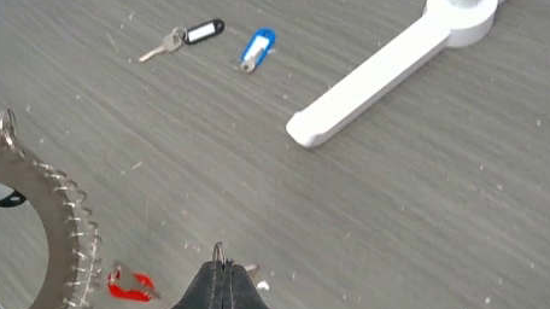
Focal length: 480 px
- If the black-tagged key at column 214, row 28 is going to bump into the red-tagged key at column 128, row 285 by moving sideways, it has to move which way in the picture, right or left?
= left
- To shrink the gap between the black-tagged key at column 214, row 28 and the red-tagged key at column 128, row 285, which way in the picture should the black-tagged key at column 214, row 28 be slid, right or left?
= left
